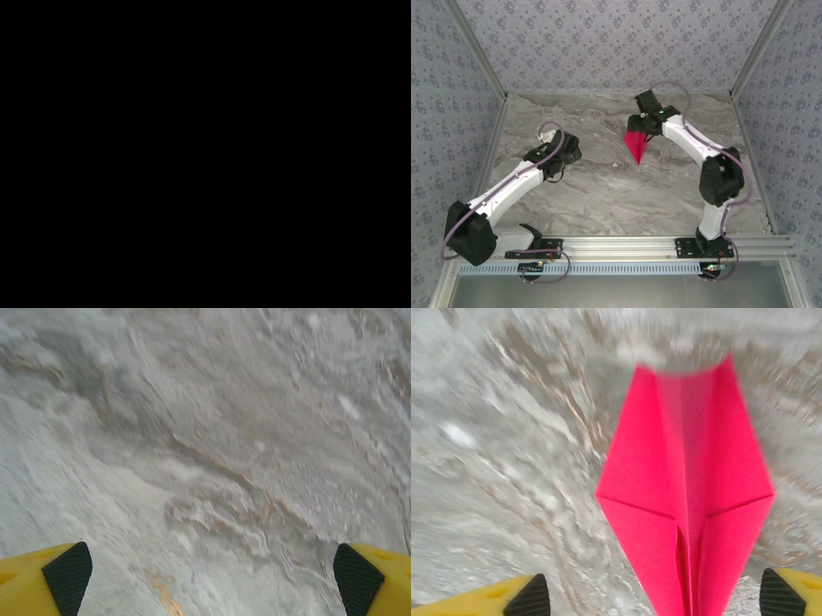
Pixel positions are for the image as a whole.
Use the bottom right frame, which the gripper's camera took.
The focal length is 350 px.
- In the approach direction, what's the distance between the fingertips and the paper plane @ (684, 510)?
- Approx. 10.0 cm
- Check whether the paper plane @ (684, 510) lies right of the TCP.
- Yes
